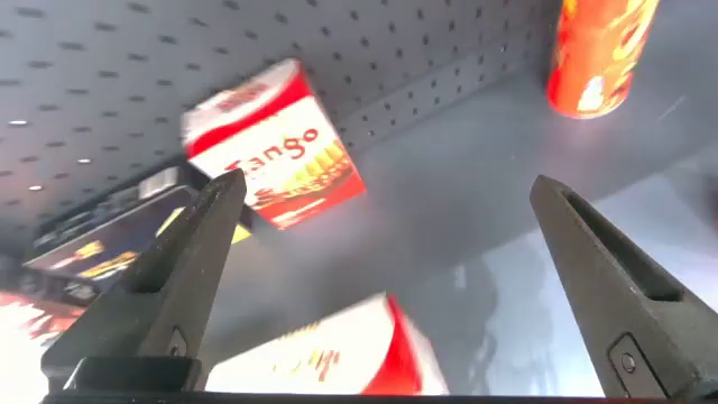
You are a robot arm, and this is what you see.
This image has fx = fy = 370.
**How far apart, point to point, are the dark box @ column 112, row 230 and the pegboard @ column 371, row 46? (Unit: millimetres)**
266

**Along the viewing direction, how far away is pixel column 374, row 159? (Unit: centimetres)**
38.5

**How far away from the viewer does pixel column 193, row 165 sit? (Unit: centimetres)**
33.2

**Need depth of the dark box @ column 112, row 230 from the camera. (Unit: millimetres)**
312

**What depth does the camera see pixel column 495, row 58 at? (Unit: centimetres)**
35.4

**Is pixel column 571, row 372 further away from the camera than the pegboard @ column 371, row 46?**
no

